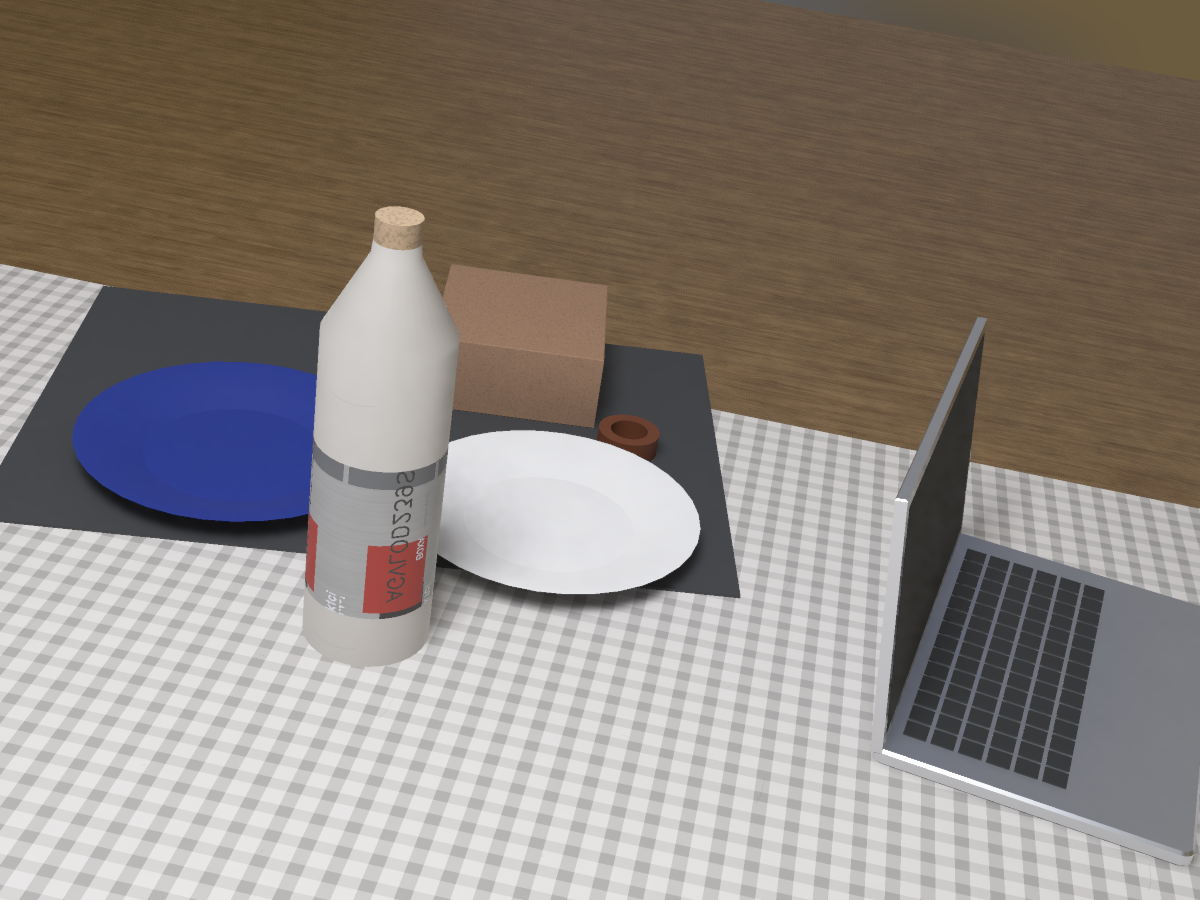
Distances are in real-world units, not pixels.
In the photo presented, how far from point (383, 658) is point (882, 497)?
0.497m

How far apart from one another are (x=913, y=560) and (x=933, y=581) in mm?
142

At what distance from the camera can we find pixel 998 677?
1.198 m

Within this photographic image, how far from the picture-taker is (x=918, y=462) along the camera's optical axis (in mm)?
1068

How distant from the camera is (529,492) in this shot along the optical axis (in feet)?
4.399

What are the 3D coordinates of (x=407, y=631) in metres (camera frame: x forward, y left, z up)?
(1.130, 0.131, -0.123)

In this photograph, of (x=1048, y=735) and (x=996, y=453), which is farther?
(x=996, y=453)

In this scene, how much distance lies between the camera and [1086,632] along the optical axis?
126.4cm

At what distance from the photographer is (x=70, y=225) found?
331.5 centimetres

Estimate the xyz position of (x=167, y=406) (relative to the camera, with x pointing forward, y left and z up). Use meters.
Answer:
(1.371, 0.356, 0.036)

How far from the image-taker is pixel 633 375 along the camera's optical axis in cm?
155.2

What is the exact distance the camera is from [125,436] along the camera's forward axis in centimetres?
132.1

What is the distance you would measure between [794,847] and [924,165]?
139.15 inches

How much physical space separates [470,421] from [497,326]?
0.285 feet

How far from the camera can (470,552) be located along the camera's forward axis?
1.243 metres

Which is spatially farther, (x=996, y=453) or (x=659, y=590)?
(x=996, y=453)

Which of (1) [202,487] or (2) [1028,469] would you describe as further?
(2) [1028,469]
